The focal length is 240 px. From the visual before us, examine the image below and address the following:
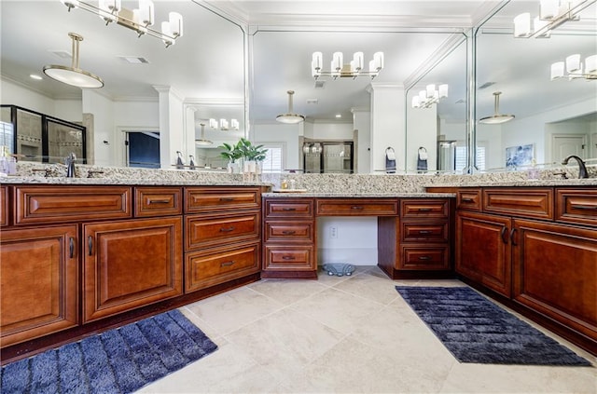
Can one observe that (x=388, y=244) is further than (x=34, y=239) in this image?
Yes

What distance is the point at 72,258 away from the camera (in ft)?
3.94

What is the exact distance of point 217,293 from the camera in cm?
185

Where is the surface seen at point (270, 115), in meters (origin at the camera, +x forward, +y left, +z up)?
(2.69, 0.32, 0.90)

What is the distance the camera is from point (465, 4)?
238 centimetres

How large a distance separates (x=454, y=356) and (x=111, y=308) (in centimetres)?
179

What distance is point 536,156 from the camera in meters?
1.97

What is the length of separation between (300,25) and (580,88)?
2327 mm

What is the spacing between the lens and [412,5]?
7.80 feet

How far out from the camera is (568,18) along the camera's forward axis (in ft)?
5.69

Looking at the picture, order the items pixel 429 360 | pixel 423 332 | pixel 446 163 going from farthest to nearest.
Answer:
pixel 446 163, pixel 423 332, pixel 429 360

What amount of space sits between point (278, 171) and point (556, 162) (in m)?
2.34

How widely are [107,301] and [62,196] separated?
598 millimetres

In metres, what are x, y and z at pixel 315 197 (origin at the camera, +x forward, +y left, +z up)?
(2.12, -0.15, -0.01)

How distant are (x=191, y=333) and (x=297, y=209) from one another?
1.17 meters

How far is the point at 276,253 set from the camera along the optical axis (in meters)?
2.13

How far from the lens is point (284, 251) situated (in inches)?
83.7

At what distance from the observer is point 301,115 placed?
2.77 m

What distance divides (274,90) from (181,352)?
97.8 inches

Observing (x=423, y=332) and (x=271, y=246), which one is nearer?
(x=423, y=332)

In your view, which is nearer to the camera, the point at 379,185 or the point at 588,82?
the point at 588,82

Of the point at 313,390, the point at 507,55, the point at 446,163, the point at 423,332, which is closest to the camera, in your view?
the point at 313,390

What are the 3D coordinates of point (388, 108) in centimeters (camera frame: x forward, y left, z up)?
(277, -103, 101)
